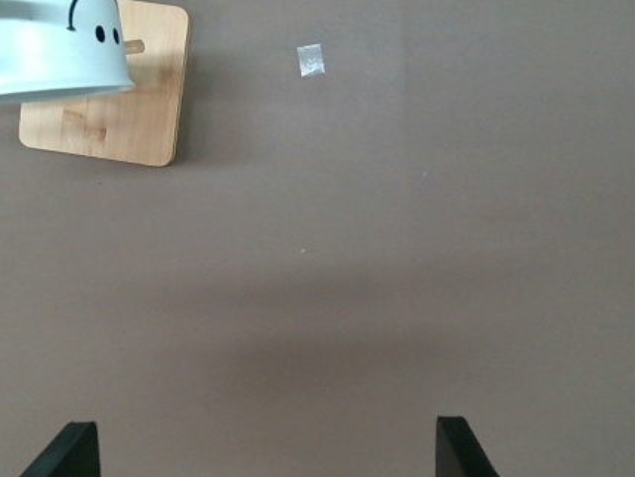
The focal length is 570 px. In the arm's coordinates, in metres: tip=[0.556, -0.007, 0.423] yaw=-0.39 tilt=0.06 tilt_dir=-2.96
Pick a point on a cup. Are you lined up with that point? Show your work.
Cup: at (39, 36)
Going straight down, the gripper lands at: (320, 225)
Gap right in the image ≈ -0.137 m
Gap up in the image ≈ 0.142 m
Image right, in the arm's axes = (cos(yaw), sin(yaw)) = (cos(-0.39), sin(-0.39)) = (0.925, -0.380)
Image up, in the arm's axes = (-sin(yaw), cos(yaw)) = (0.380, 0.925)
Move = gap right × image right + gap up × image up = -0.137 × (0.925, -0.380) + 0.142 × (0.380, 0.925) = (-0.073, 0.183) m
Goal = tip + move = (0.556, -0.007) + (-0.073, 0.183) = (0.483, 0.176) m
Length of the move = √((-0.073)² + 0.183²) = 0.197 m
Lined up (within 0.02 m)? 0.197 ≥ 0.02, so no
